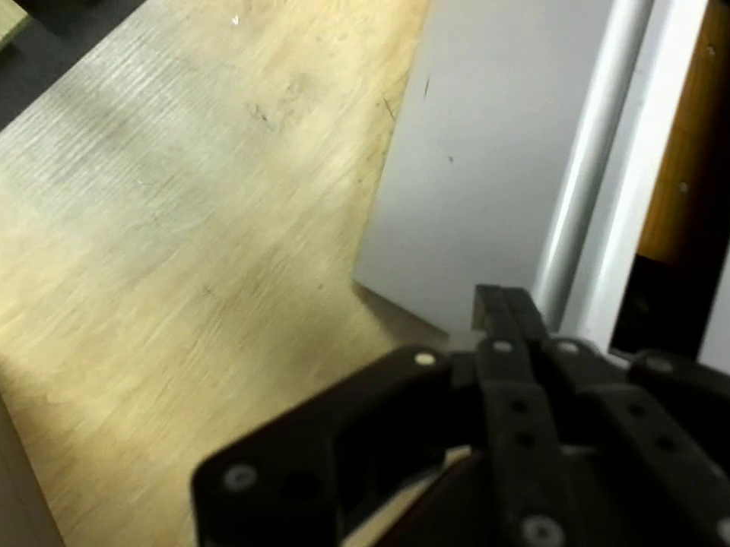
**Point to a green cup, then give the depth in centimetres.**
I don't see any green cup in this image.

**Give a pixel on the wooden table, and its distance along the optical axis in centimetres.**
<167, 228>, 48cm

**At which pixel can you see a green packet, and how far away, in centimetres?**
I don't see any green packet in this image.

